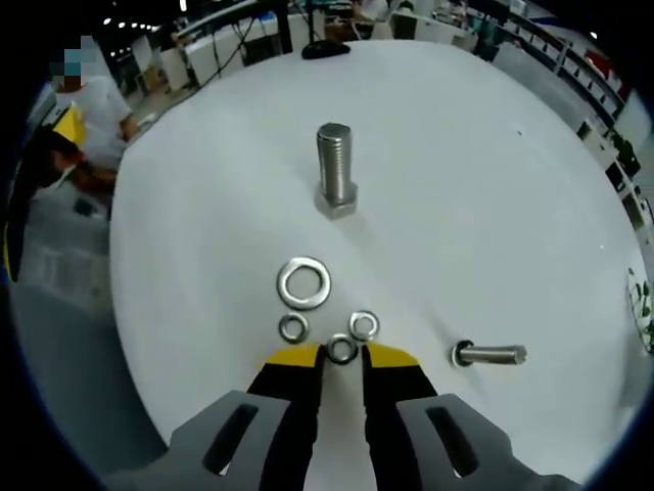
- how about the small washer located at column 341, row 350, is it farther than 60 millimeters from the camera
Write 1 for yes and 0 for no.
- 1
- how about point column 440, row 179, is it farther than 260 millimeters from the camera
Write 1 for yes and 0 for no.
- 0
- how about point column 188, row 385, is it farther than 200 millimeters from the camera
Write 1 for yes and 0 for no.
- 0
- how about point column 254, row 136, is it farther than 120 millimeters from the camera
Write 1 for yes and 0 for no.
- 1
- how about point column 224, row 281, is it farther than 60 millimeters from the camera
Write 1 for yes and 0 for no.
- 1
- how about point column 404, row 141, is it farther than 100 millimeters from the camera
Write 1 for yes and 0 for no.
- 1
